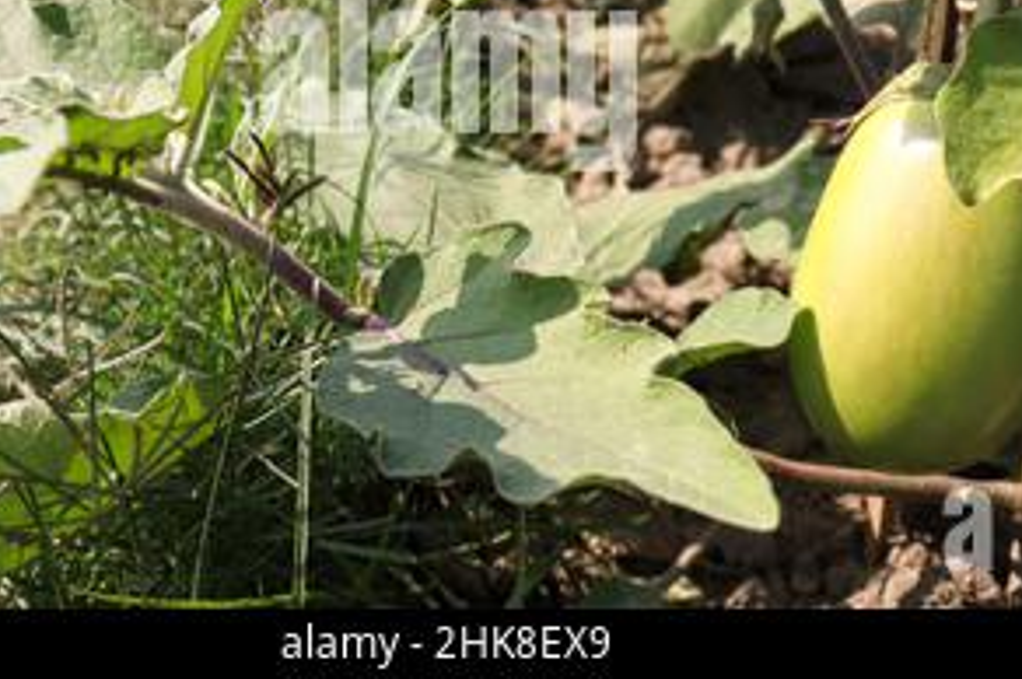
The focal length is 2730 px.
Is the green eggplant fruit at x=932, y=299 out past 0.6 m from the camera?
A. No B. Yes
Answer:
B
